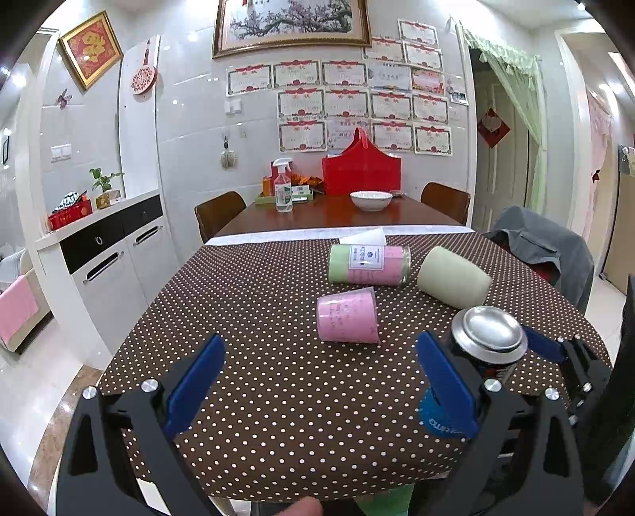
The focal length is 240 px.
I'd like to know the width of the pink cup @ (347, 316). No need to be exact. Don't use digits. seven centimetres
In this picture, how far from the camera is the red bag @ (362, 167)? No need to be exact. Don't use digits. one hundred eighteen centimetres
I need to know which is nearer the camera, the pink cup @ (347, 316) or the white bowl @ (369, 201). the pink cup
